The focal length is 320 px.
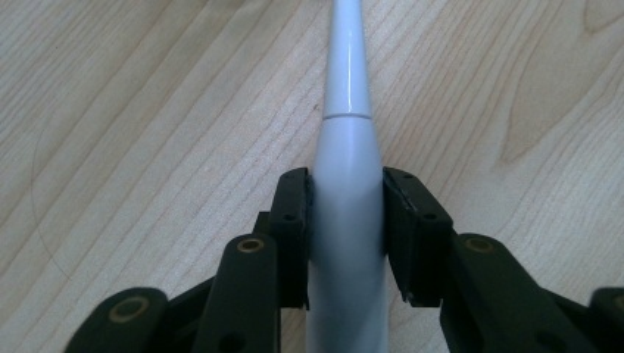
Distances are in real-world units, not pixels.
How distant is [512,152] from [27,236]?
176 millimetres

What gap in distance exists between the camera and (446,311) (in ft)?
0.237

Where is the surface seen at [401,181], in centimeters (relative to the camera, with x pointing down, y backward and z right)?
(0.1, -8.6, 2.4)

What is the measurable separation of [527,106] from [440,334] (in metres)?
0.087

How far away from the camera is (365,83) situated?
93mm

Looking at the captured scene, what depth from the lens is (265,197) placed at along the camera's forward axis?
113 millimetres

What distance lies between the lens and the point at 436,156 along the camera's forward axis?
11.3cm

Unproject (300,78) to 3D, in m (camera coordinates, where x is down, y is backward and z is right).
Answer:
(-0.035, -0.114, -0.004)

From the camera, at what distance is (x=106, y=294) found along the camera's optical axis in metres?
0.112

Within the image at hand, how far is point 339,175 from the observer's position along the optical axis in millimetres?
87

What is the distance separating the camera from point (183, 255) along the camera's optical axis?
0.370 feet

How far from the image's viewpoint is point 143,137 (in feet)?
0.374

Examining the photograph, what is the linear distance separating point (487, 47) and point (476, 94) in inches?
0.70

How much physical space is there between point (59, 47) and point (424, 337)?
0.167 meters

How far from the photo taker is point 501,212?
11.2cm

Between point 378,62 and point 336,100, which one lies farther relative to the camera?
point 378,62

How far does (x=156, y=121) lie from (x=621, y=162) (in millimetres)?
166

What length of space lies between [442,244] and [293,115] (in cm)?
6.7

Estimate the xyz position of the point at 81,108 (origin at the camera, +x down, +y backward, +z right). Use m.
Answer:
(-0.025, -0.114, -0.083)

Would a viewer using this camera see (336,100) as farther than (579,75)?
No

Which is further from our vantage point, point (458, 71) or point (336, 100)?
point (458, 71)
